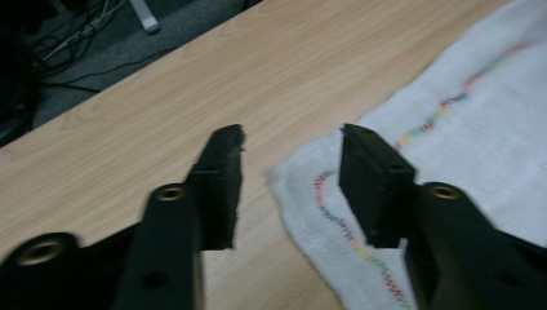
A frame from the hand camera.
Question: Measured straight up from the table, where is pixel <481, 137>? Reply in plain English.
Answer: It's 0 centimeters up.

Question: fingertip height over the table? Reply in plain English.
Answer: I'd estimate 8 centimeters.

